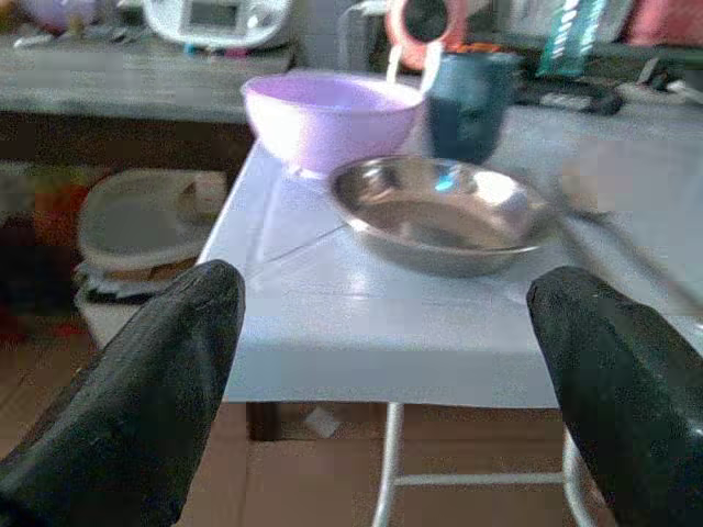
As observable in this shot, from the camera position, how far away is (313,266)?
0.236m

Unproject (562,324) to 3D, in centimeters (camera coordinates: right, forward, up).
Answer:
(4.1, 8.6, -1.3)

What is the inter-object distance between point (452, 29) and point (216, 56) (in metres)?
0.418

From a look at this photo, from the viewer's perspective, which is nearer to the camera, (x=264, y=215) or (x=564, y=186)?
(x=264, y=215)

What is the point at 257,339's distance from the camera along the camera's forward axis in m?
0.181

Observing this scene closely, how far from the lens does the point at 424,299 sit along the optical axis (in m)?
0.216

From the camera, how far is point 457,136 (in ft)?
1.172

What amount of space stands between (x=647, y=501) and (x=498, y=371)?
12.9cm

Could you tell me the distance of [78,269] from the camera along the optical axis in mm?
947

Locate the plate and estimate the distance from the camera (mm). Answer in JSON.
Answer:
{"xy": [438, 214], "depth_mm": 289}

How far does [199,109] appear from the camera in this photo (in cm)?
51.9

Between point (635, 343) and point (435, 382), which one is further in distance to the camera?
point (435, 382)

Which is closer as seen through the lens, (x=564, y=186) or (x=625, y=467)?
(x=625, y=467)

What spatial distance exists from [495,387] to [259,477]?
2.596ft

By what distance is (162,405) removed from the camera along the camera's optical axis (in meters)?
0.063

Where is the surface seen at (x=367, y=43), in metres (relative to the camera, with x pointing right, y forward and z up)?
(0.040, 1.028, 0.496)

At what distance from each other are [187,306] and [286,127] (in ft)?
0.823

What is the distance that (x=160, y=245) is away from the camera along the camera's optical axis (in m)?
0.970
